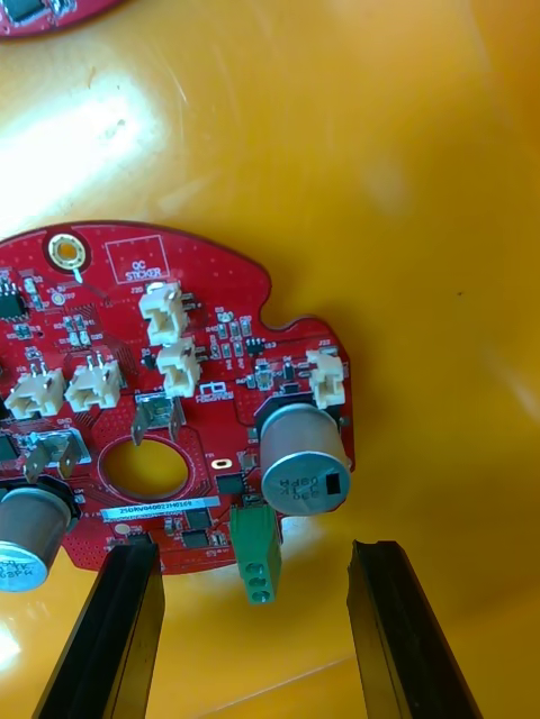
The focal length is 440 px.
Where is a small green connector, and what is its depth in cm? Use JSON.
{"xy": [258, 544], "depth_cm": 9.6}
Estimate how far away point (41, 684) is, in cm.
13.3
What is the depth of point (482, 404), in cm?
10.1
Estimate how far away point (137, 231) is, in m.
0.072
